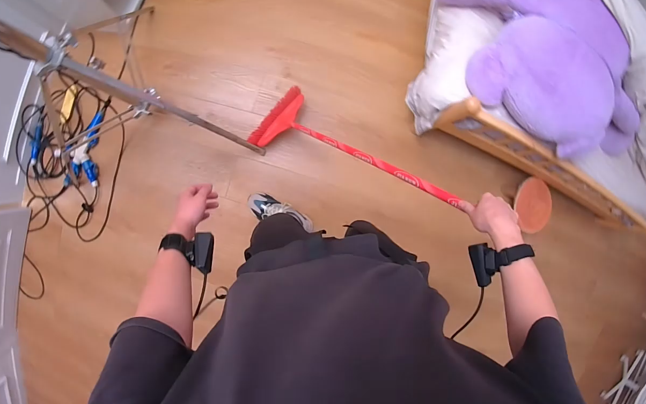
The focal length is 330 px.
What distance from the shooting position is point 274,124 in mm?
1286

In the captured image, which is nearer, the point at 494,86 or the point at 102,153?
the point at 494,86

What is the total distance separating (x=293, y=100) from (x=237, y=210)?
1.698 feet

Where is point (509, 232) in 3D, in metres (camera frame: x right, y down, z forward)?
(0.295, 0.046, 0.461)

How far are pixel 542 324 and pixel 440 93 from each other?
0.971 m

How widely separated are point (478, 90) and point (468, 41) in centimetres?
22.6

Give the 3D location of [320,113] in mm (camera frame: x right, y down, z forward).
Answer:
(-11, -394, 1449)

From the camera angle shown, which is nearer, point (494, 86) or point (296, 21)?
point (494, 86)

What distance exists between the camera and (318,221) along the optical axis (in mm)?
1386

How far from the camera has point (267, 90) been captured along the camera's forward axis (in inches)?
55.24

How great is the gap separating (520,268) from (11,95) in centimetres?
196.3

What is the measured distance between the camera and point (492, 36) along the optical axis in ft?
3.369

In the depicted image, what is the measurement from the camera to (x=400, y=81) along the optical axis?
1.531 metres

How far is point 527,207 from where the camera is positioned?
4.622 feet

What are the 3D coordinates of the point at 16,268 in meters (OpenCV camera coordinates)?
(-1.720, 0.361, 1.230)

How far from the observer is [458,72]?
1.062 metres

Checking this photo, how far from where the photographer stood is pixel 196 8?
135.7cm

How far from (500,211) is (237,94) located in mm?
1236

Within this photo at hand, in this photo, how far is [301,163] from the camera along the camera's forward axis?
4.786 feet

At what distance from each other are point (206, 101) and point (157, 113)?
237mm
